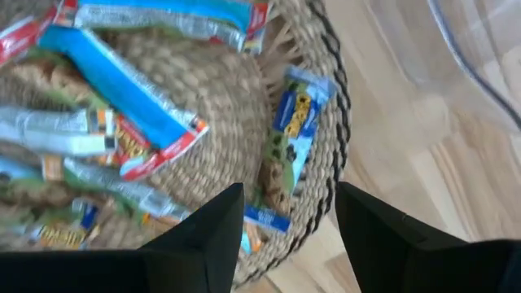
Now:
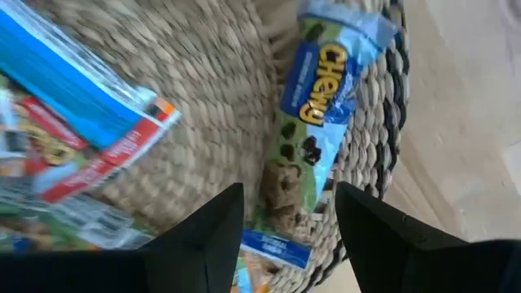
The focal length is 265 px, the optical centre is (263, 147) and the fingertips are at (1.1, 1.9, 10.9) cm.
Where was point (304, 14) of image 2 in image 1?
[287, 75]
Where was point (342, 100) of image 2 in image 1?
[309, 123]
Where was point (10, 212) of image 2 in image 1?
[96, 190]
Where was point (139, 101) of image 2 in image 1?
[185, 119]
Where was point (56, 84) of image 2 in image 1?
[138, 108]
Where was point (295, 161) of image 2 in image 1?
[281, 159]
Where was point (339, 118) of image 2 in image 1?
[307, 133]
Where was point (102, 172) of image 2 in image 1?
[157, 164]
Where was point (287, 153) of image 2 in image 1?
[276, 154]
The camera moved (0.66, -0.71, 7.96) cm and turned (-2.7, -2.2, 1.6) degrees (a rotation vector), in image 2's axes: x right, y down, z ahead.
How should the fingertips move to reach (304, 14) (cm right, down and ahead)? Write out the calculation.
Match in image 1: (287, 75)
Lens distortion: small
With the camera's turn undone = (287, 75) rotated by (2.7, 2.2, -1.6) degrees = (295, 60)
Shift in y = 60 - 14 = 46 px
Pixels from centre = 60 - 147 = -87 px
Depth = (focal length * move down - pixels from centre * move ahead) / shift = (265 * (-0.71) - (-87) * 7.96) / 46 = (-188.15 - (-692.52)) / 46 = 504.37 / 46 = 11.0 cm
Right of the camera = (x - centre x) * depth / focal length = (304 - 263) * 11.0 / 265 = 1.7 cm
Down from the camera = (y - centre y) * depth / focal length = (14 - 147) * 11.0 / 265 = -5.5 cm
Offset = (right, down, depth) - fingertips = (1.7, -5.5, 11.0) - (1.1, 1.9, 10.9) = (0.6, -7.4, 0.1) cm
Between the fingers? no
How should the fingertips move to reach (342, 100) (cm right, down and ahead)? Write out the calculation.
Match in image 1: (309, 123)
Lens distortion: small
With the camera's turn undone = (309, 123) rotated by (2.7, 2.2, -1.6) degrees = (319, 109)
Shift in x = 319 - 342 = -23 px
Pixels from centre = 319 - 263 = 56 px
Depth = (focal length * move right - pixels from centre * move ahead) / shift = (265 * 0.66 - 56 * 7.96) / (-23) = (174.9 - 445.76) / (-23) = -270.86 / (-23) = 11.8 cm
Right of the camera = (x - centre x) * depth / focal length = (342 - 263) * 11.8 / 265 = 3.5 cm
Down from the camera = (y - centre y) * depth / focal length = (100 - 147) * 11.8 / 265 = -2.1 cm
Offset = (right, down, depth) - fingertips = (3.5, -2.1, 11.8) - (1.1, 1.9, 10.9) = (2.4, -4.0, 0.9) cm
Between the fingers? no
